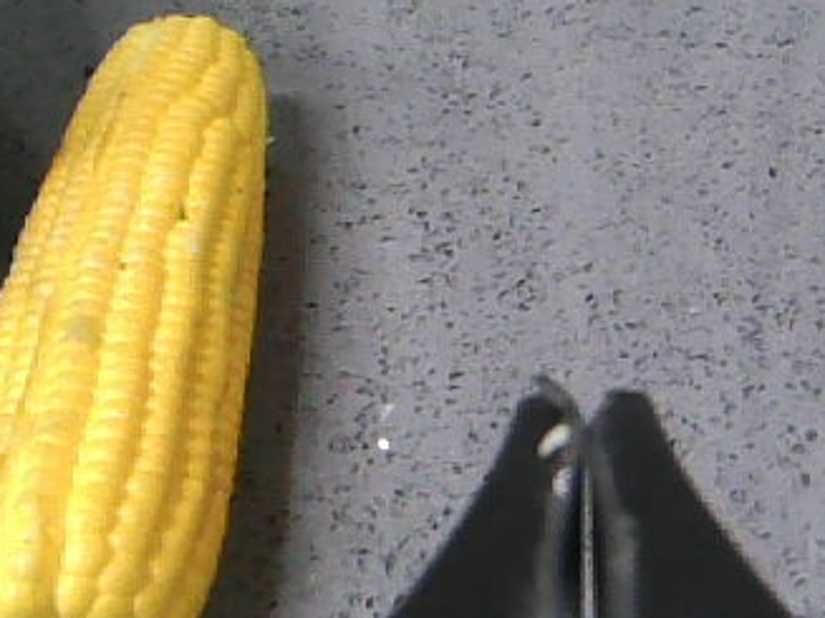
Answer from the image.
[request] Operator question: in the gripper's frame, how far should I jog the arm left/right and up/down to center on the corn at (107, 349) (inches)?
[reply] left by 3.4 inches, then down by 1.7 inches
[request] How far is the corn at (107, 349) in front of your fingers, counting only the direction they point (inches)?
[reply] 4.0 inches
